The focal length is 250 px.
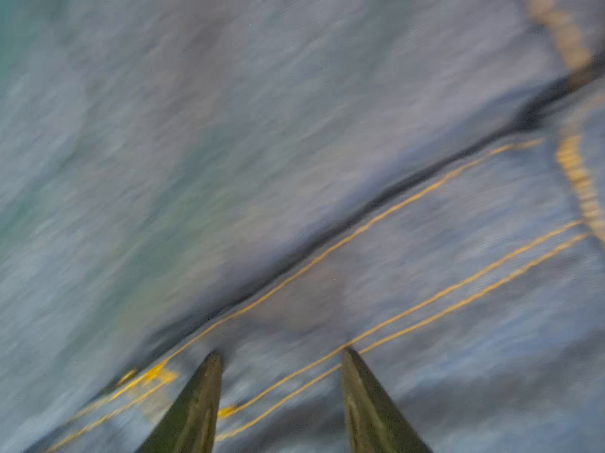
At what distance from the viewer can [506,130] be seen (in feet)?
0.270

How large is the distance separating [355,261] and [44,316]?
0.419 feet

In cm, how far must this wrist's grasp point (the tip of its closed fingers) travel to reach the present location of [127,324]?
6.3

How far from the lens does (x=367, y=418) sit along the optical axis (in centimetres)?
7.3

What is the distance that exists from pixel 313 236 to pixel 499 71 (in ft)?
0.237

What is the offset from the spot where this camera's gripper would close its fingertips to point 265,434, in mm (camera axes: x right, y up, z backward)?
(-4, -26, -3)

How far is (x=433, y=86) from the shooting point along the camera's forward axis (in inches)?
3.23

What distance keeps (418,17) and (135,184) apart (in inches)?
4.26

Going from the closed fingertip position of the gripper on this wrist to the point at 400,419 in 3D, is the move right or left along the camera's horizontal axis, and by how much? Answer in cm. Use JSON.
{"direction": "right", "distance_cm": 3.4}

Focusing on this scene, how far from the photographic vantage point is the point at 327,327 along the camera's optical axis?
0.301 ft

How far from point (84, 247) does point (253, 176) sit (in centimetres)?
7.4

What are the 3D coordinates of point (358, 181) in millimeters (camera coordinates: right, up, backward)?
(19, 15, -90)

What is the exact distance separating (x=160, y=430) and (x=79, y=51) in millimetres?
117

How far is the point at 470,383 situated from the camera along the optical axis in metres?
0.094

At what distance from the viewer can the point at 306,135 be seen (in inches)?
3.48

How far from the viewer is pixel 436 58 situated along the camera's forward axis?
81 mm

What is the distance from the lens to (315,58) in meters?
0.083

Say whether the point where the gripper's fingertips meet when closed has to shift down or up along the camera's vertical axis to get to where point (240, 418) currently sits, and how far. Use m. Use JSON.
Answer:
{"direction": "down", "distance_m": 0.021}

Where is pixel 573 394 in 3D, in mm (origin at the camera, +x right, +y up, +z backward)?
(88, -51, -93)

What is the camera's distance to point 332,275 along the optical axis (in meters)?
0.089

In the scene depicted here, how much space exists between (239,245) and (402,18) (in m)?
0.088

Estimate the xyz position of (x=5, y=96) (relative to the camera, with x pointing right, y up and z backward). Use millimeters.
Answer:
(-112, 46, -84)
